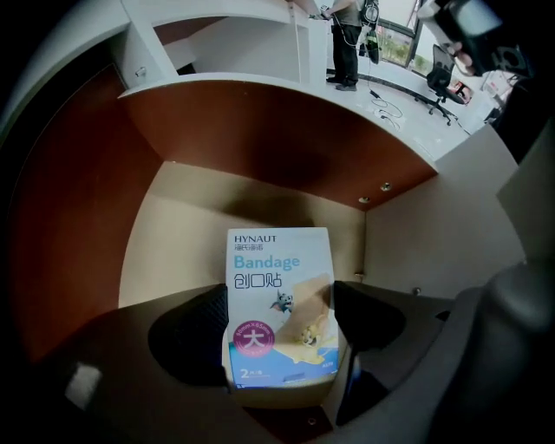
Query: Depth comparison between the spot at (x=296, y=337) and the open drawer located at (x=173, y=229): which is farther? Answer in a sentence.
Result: Out of the spot at (x=296, y=337) and the open drawer located at (x=173, y=229), the one further from the camera is the open drawer located at (x=173, y=229).
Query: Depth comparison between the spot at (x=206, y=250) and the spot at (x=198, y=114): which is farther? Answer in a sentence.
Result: Out of the spot at (x=206, y=250) and the spot at (x=198, y=114), the one further from the camera is the spot at (x=206, y=250).
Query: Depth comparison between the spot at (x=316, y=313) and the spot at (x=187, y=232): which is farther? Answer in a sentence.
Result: Out of the spot at (x=316, y=313) and the spot at (x=187, y=232), the one further from the camera is the spot at (x=187, y=232).
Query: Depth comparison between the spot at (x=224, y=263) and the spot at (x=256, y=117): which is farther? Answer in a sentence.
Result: Out of the spot at (x=224, y=263) and the spot at (x=256, y=117), the one further from the camera is the spot at (x=224, y=263).
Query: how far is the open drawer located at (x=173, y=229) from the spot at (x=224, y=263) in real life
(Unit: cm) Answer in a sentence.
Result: Between the spot at (x=224, y=263) and the open drawer located at (x=173, y=229), the distance is 6.5 cm.
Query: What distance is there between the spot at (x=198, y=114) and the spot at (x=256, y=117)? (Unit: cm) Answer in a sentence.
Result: The segment joining the spot at (x=198, y=114) and the spot at (x=256, y=117) has a length of 4.3 cm.
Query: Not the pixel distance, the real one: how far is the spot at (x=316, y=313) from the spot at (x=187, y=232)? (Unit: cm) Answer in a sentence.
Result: The spot at (x=316, y=313) and the spot at (x=187, y=232) sit about 13.6 cm from each other.
